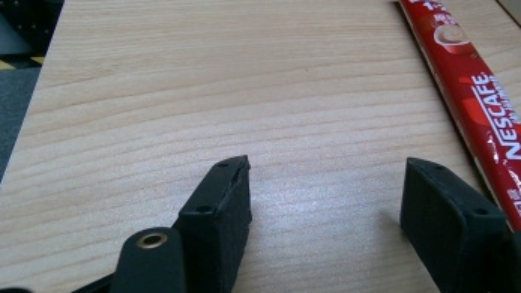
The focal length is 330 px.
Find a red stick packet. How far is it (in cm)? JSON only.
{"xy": [475, 98], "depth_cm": 12.4}
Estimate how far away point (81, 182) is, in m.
0.114
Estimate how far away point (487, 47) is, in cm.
16.1
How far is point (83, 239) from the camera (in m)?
0.104
